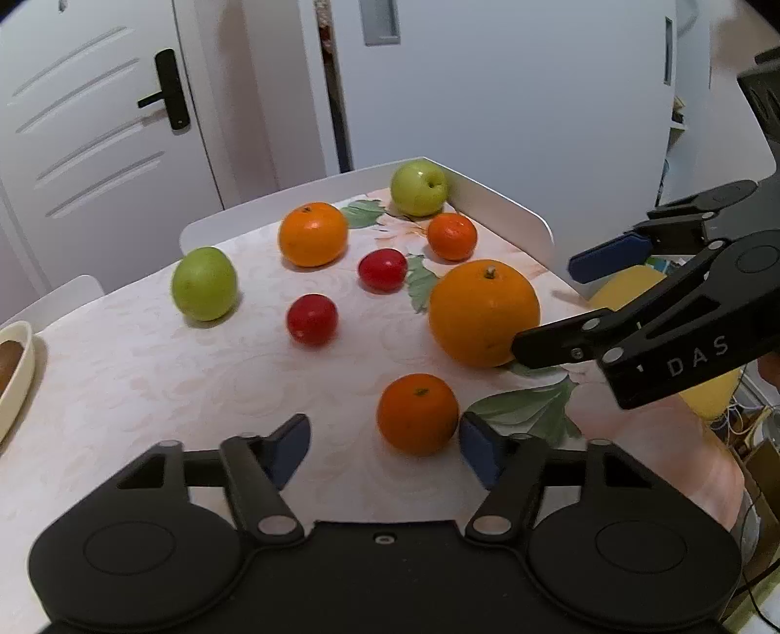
Operator: Judging by the image, how wide do you think the small orange at x=418, y=415 is (cm)? A rough figure will do. Just the number.
Robot: 4
Operator: Determine whether the worktop at x=146, y=390 or the small orange at x=418, y=415 is closer to the camera.
Robot: small orange
